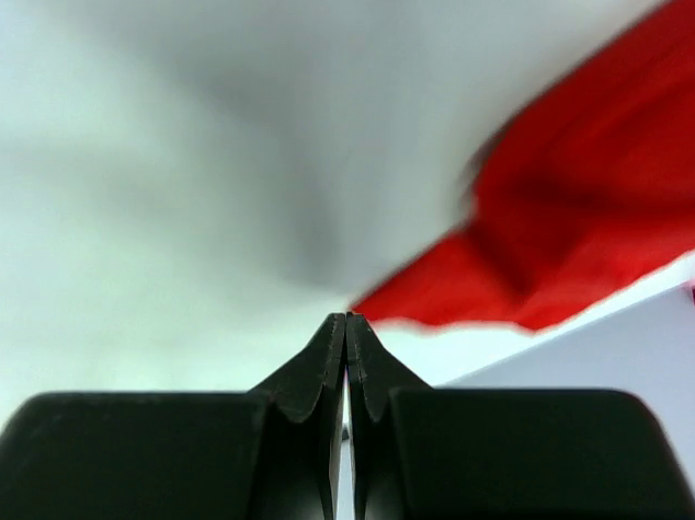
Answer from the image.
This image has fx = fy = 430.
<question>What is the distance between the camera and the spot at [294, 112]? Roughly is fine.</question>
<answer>78 mm</answer>
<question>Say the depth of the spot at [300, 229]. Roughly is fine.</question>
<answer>112 mm</answer>
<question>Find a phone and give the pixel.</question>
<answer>not in the image</answer>
